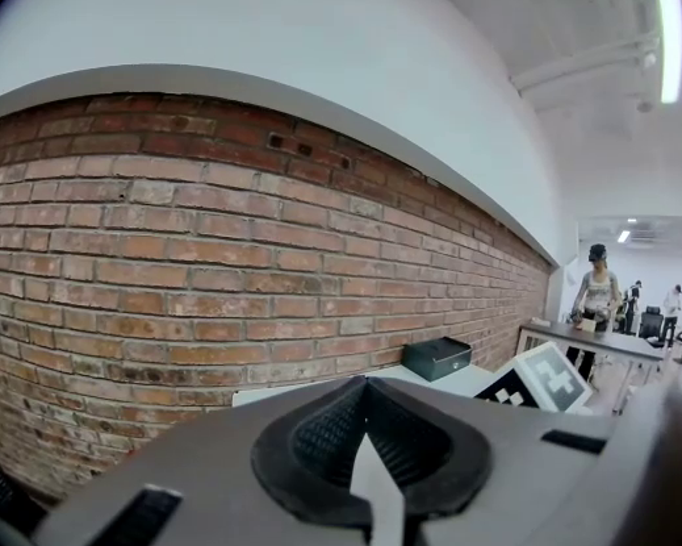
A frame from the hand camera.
**Check if the spot at (250, 212) is closer to camera than the spot at (355, 258).**
yes

**Check if the spot at (268, 103) is closer to camera than the spot at (509, 159).**
yes

**Check if the spot at (199, 158) is closer to camera than the spot at (326, 345).**
yes

**Please report the distance between the lens and the spot at (287, 355).**
about 50.1 cm

**Find the distance between the spot at (509, 159) and the spot at (287, 355).**
about 136.0 cm

**Give me the direct distance from the spot at (250, 212) to the spot at (268, 103).**
about 26.3 cm

**What's the length of the vector from the spot at (199, 158) to the spot at (355, 258)?**
about 47.7 cm

